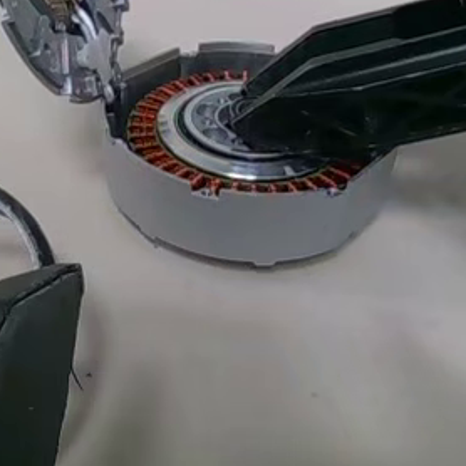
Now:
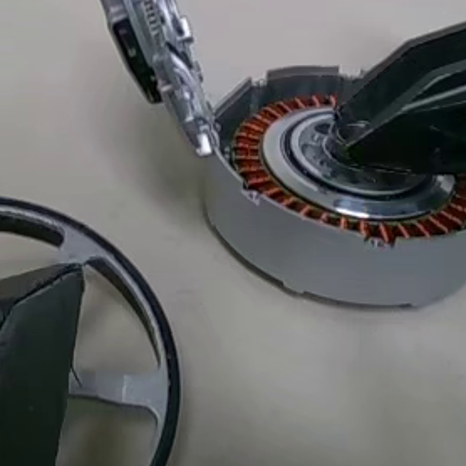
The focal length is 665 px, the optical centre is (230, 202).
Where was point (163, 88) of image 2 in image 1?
moved
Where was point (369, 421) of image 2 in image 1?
out of view
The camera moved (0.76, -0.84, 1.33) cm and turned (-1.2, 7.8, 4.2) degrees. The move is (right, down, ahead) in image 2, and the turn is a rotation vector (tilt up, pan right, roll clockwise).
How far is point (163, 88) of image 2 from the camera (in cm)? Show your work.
Match in image 1: it moved, so can't triangulate
Estimated depth ≈ 14.1 cm
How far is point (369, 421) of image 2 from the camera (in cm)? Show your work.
Match in image 1: out of view, so can't triangulate
Estimated depth ≈ 14.4 cm
